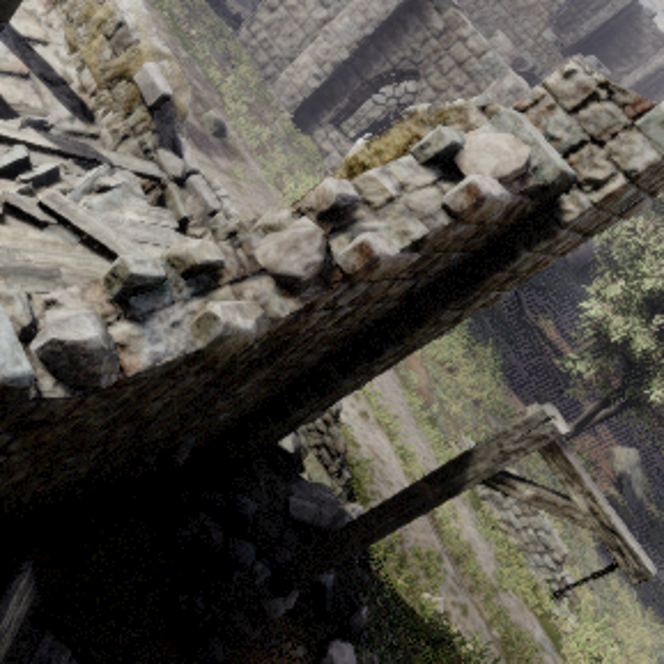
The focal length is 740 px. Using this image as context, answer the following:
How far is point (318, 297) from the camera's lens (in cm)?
594

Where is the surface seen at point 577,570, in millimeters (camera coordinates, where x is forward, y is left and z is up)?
(18136, -5318, -5130)

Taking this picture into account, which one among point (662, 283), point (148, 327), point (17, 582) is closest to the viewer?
point (148, 327)

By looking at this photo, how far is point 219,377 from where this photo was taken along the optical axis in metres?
6.51

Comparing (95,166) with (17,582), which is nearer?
(17,582)

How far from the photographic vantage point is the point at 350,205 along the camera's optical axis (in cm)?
608

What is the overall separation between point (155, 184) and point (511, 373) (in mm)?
16329

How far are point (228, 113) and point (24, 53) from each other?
30.9 ft

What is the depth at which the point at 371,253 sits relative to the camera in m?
5.86

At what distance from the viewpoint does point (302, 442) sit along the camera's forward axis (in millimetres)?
12762

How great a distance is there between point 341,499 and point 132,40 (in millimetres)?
7918

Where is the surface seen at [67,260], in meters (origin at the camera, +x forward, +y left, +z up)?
(7.33, 2.76, 0.76)

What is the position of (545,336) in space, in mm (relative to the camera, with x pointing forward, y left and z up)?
(32855, -8822, 92)

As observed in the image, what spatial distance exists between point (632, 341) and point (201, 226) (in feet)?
38.7

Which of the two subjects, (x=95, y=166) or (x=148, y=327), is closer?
(x=148, y=327)

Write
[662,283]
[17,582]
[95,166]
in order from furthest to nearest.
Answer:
1. [662,283]
2. [95,166]
3. [17,582]

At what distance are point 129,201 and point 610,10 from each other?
44.1 m

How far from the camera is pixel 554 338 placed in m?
34.8

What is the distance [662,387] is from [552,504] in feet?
41.0

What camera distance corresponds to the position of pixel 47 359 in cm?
462

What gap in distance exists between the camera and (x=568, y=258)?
55.0 m

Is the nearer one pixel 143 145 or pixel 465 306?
pixel 465 306

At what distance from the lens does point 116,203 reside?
8.53m
